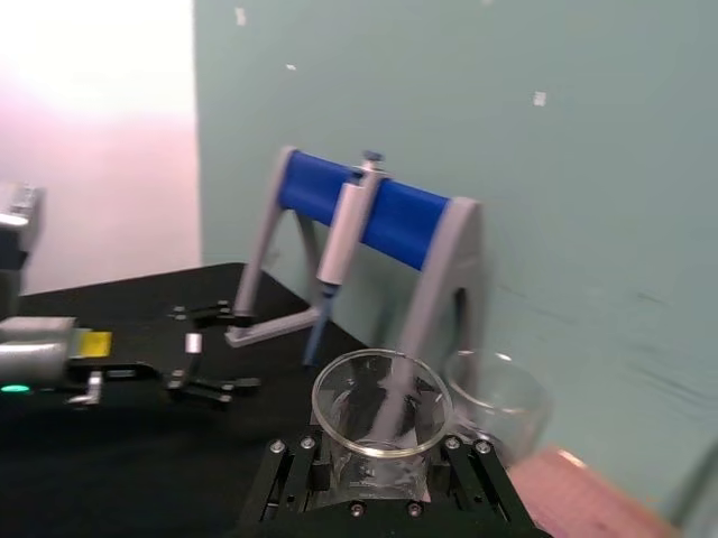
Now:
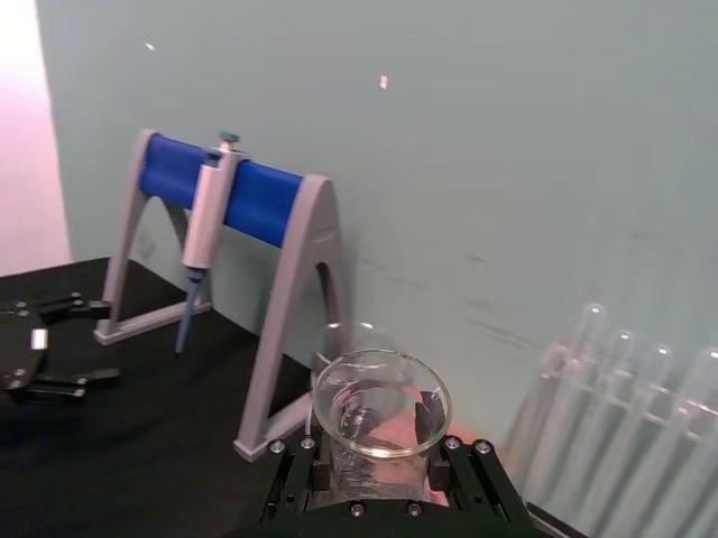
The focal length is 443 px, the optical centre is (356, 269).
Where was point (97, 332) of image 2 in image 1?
[228, 335]
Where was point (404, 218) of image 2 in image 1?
[553, 245]
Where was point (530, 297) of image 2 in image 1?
[713, 347]
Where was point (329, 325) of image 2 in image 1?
[460, 352]
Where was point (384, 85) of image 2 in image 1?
[540, 102]
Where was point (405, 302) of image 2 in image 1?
[546, 336]
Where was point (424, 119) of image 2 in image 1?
[587, 139]
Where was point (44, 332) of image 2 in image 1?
[198, 337]
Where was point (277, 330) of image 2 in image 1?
[411, 354]
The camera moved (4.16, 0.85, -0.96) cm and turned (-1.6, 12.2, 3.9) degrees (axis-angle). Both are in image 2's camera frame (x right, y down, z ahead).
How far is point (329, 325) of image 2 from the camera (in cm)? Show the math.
Same point in image 1: (460, 352)
Lens distortion: small
Corrected for the turn = (460, 352) rotated by (1.6, -12.2, -3.9) degrees = (368, 333)
Parallax in x = 368 − 329 = 39 px
Pixels from centre = 368 − 356 = 12 px
Depth = (focal length × move right − pixels from centre × move ahead) ÷ parallax = (443 × 4.16 − 12 × (-0.96)) ÷ 39 = (1842.88 − (-11.52)) ÷ 39 = 1854.4 ÷ 39 = 47.5 cm
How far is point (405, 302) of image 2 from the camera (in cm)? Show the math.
Same point in image 1: (546, 336)
Lens distortion: small
Corrected for the turn = (546, 336) rotated by (1.6, -12.2, -3.9) degrees = (445, 310)
Parallax in x = 445 − 405 = 40 px
Pixels from centre = 445 − 356 = 89 px
Depth = (focal length × move right − pixels from centre × move ahead) ÷ parallax = (443 × 4.16 − 89 × (-0.96)) ÷ 40 = (1842.88 − (-85.44)) ÷ 40 = 1928.32 ÷ 40 = 48.2 cm
